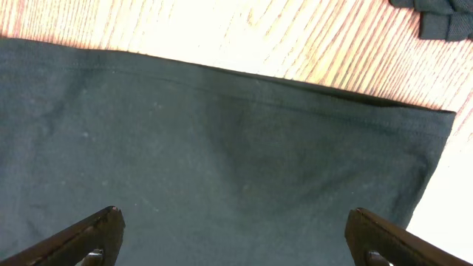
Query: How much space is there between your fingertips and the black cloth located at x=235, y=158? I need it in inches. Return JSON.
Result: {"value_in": 4.4}
